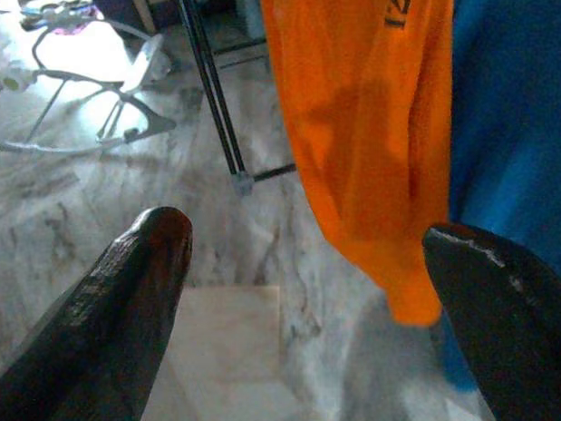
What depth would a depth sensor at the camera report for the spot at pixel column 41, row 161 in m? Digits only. 1.183
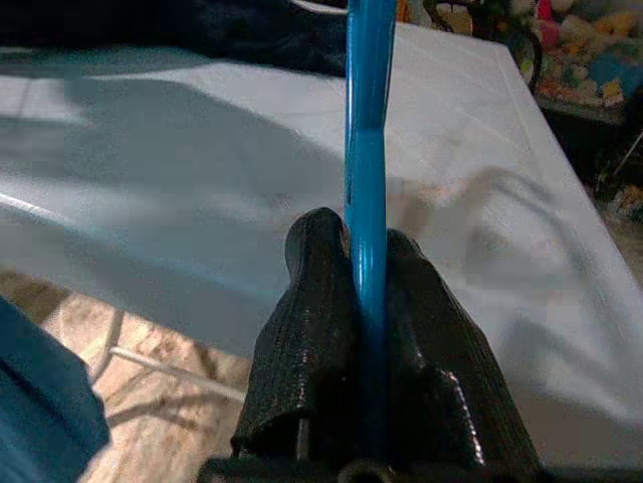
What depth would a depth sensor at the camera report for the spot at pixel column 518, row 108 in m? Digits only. 0.398
